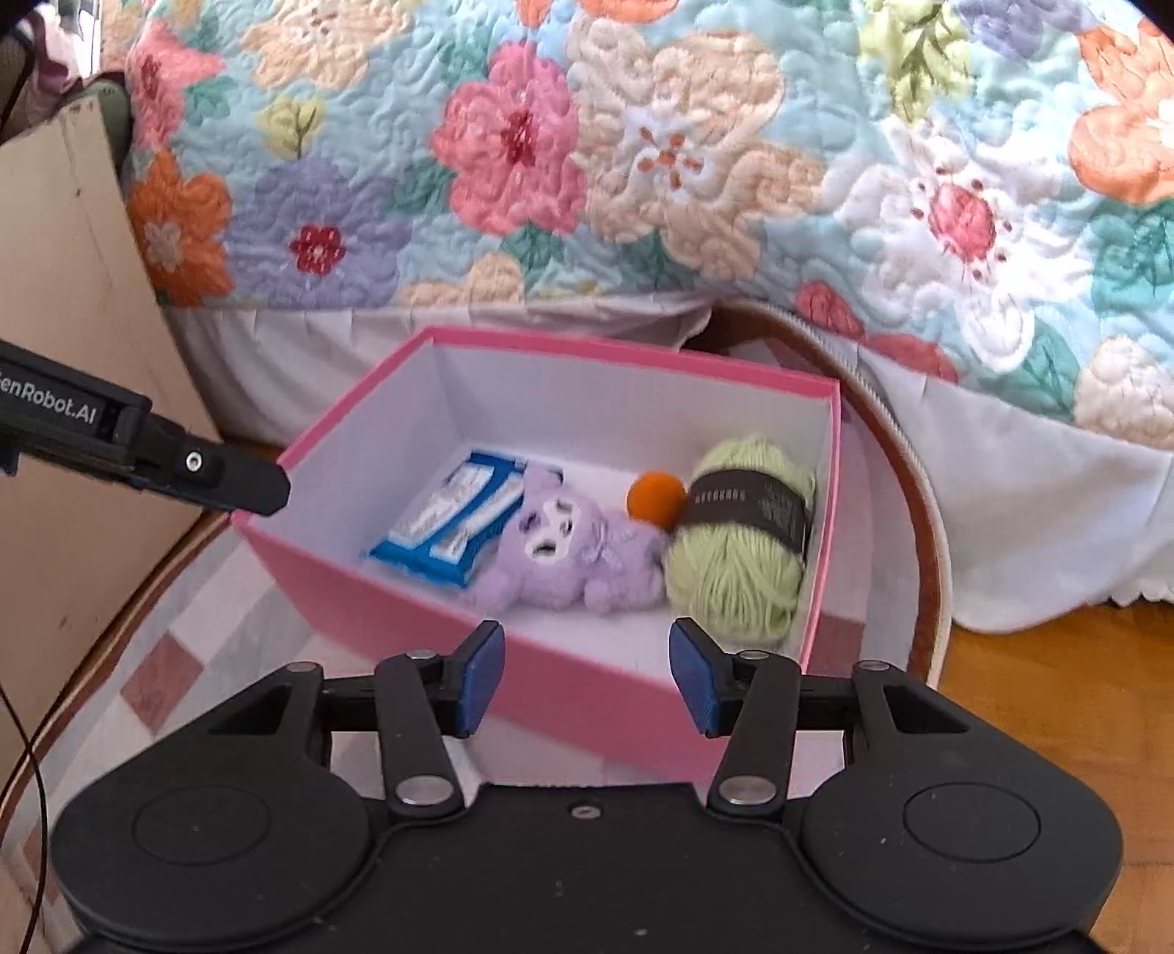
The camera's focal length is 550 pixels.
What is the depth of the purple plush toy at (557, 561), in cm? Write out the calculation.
Real span ≈ 9.6 cm
Opposite edges: (502, 535), (649, 606)
Span in pixels = √((649 − 502)² + (606 − 535)²) = 163 px
Depth = focal length × real span ÷ span in pixels = 550 × 9.6 ÷ 163 = 32.4 cm
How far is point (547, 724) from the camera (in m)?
0.252
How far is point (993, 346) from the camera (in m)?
0.207
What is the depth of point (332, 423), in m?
0.307
